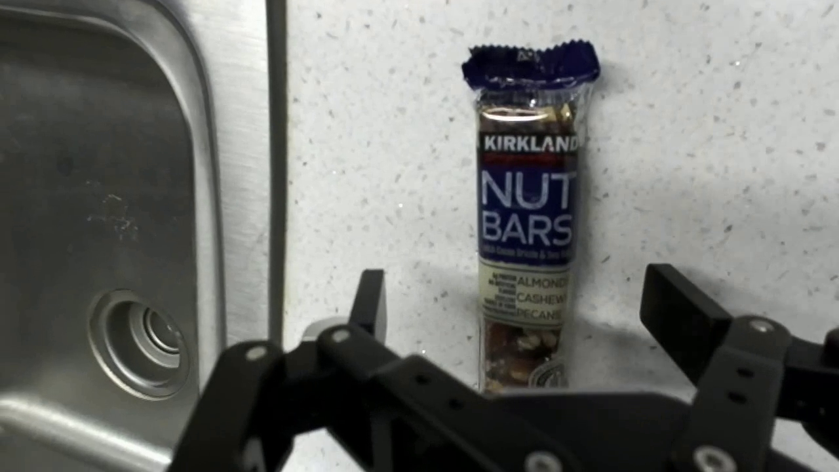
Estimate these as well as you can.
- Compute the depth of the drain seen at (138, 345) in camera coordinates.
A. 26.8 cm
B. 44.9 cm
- B
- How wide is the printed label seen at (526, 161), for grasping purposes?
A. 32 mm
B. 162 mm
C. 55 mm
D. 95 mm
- A
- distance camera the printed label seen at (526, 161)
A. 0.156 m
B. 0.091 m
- A
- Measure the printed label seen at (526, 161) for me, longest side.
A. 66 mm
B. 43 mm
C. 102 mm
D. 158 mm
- A
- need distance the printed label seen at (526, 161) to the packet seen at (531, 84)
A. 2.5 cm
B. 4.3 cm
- A
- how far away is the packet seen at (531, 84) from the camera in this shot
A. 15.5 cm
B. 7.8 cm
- A
